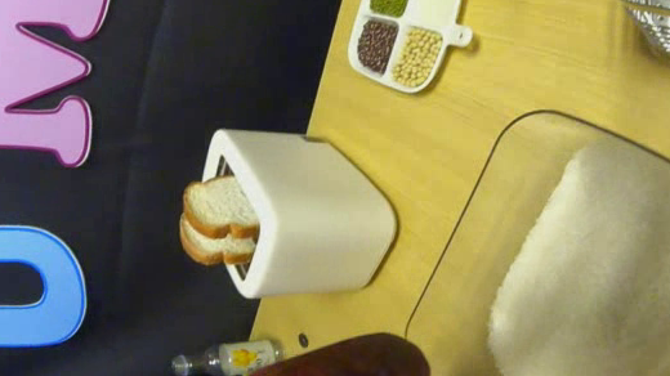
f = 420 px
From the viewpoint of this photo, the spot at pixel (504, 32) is 319 mm away.
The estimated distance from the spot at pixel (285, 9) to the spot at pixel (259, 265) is 465 mm.
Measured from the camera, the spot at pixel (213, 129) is 619 mm away.
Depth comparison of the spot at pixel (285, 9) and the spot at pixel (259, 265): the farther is the spot at pixel (285, 9).
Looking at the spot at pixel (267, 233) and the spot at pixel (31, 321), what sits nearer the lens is the spot at pixel (267, 233).
